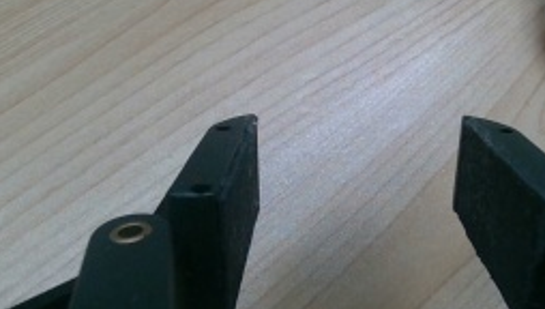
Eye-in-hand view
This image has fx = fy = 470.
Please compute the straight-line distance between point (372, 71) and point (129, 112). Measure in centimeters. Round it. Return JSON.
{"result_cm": 8}
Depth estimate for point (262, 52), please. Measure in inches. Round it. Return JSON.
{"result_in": 6}
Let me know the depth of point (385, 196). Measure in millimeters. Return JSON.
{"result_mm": 133}
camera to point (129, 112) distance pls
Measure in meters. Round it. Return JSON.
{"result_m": 0.15}
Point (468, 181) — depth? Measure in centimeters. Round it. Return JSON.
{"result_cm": 9}
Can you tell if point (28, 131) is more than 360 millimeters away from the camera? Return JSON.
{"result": false}
